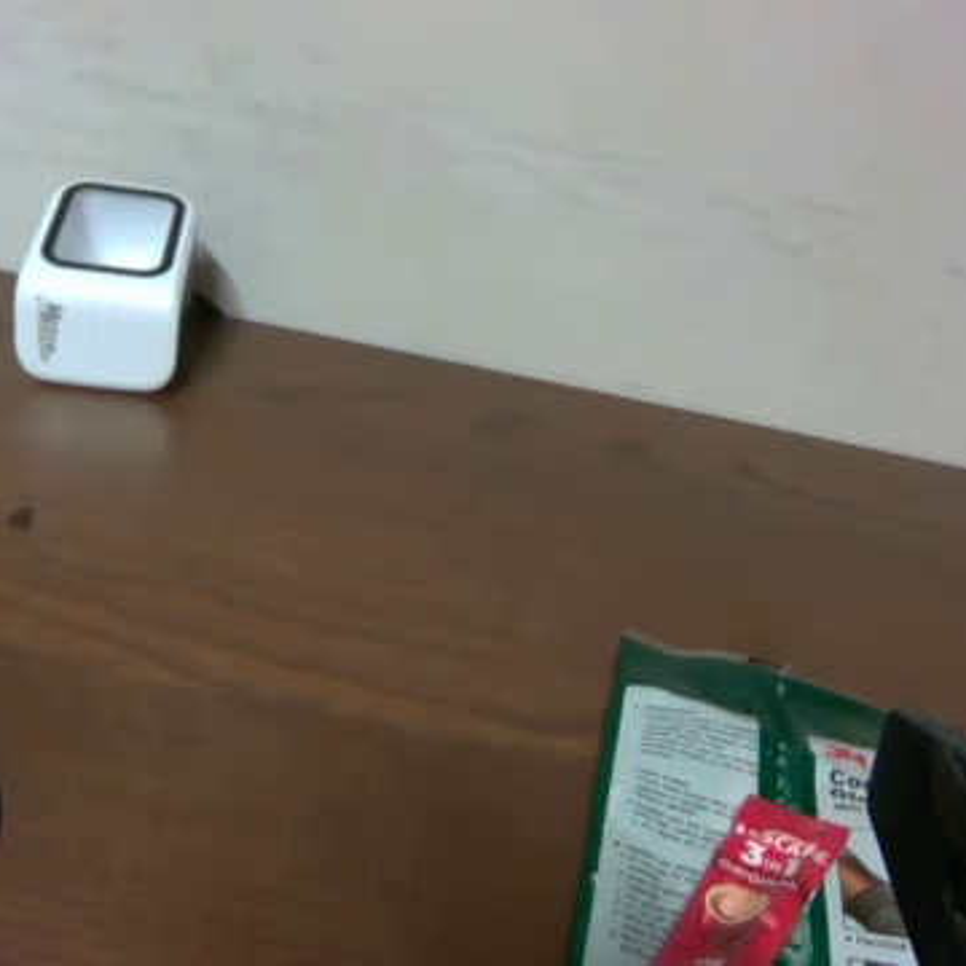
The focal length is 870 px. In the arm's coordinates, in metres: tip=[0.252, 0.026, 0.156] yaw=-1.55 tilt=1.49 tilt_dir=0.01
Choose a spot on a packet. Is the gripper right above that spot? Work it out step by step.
Packet: at (776, 857)
Going straight down, the gripper lands: below the image
Offset right in the image ≈ 0.138 m
Offset up in the image ≈ 0.119 m
Image right, in the arm's axes = (cos(yaw), sin(yaw)) = (cos(-1.55), sin(-1.55)) = (0.021, -1.000)
Image up, in the arm's axes = (-sin(yaw), cos(yaw)) = (1.000, 0.021)
Move = offset right × image right + offset up × image up = 0.138 × (0.021, -1.000) + 0.119 × (1.000, 0.021) = (0.122, -0.136) m
New position = tip + move = (0.252, 0.026) + (0.122, -0.136) = (0.374, -0.110) m
Length of the move = √(0.122² + (-0.136)²) = 0.183 m
Lined up (within 0.02 m)? 0.183 ≥ 0.02, so no
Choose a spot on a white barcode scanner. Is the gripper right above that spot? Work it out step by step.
White barcode scanner: at (100, 285)
Going straight down, the gripper lands: below the image
Offset right in the image ≈ -0.164 m
Offset up in the image ≈ 0.393 m
Image right, in the arm's axes = (cos(yaw), sin(yaw)) = (cos(-1.55), sin(-1.55)) = (0.021, -1.000)
Image up, in the arm's axes = (-sin(yaw), cos(yaw)) = (1.000, 0.021)
Move = offset right × image right + offset up × image up = -0.164 × (0.021, -1.000) + 0.393 × (1.000, 0.021) = (0.390, 0.172) m
New position = tip + move = (0.252, 0.026) + (0.390, 0.172) = (0.642, 0.198) m
Length of the move = √(0.390² + 0.172²) = 0.426 m
Lined up (within 0.02 m)? 0.426 ≥ 0.02, so no
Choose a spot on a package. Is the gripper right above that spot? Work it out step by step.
Package: at (728, 733)
Going straight down, the gripper lands: below the image
Offset right in the image ≈ 0.140 m
Offset up in the image ≈ 0.175 m
Image right, in the arm's axes = (cos(yaw), sin(yaw)) = (cos(-1.55), sin(-1.55)) = (0.021, -1.000)
Image up, in the arm's axes = (-sin(yaw), cos(yaw)) = (1.000, 0.021)
Move = offset right × image right + offset up × image up = 0.140 × (0.021, -1.000) + 0.175 × (1.000, 0.021) = (0.178, -0.136) m
New position = tip + move = (0.252, 0.026) + (0.178, -0.136) = (0.430, -0.110) m
Length of the move = √(0.178² + (-0.136)²) = 0.224 m
Lined up (within 0.02 m)? 0.224 ≥ 0.02, so no
